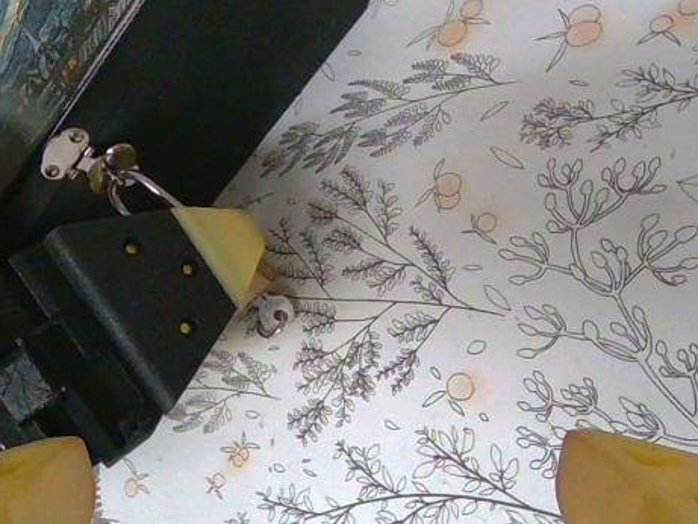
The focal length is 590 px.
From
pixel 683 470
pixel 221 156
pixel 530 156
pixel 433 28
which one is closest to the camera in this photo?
pixel 683 470

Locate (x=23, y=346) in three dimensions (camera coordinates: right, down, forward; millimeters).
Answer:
(-85, 22, 150)

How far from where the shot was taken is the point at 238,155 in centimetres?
25.7

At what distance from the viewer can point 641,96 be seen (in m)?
0.18

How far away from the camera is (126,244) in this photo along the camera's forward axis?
166mm

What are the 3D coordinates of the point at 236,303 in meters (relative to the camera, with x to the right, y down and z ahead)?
(-0.034, 0.013, 0.179)

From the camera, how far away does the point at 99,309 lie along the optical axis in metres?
0.16

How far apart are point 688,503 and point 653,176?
13.0 centimetres

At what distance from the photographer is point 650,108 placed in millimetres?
182

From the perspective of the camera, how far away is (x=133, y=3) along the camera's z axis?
18.5 cm

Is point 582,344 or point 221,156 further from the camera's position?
point 221,156

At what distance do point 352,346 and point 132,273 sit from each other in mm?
87

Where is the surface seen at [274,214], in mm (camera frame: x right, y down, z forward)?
(-32, -20, 250)

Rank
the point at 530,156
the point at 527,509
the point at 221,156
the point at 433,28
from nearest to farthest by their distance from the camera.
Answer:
1. the point at 527,509
2. the point at 530,156
3. the point at 433,28
4. the point at 221,156

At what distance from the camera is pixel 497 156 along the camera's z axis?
20.4 cm

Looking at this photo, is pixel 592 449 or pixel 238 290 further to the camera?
pixel 238 290

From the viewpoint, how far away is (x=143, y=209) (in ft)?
0.76

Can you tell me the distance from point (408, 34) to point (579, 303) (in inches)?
4.87

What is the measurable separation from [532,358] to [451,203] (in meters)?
0.06

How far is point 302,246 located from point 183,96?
2.90 inches

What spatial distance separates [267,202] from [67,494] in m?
0.18

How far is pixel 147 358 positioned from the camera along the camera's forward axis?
160 mm

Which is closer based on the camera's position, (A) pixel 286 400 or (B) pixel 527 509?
(B) pixel 527 509
